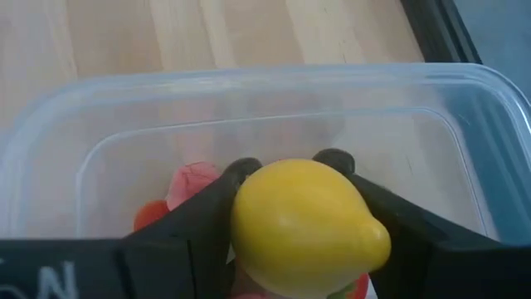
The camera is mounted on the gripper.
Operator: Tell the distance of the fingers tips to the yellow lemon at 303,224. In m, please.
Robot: 0.036 meters
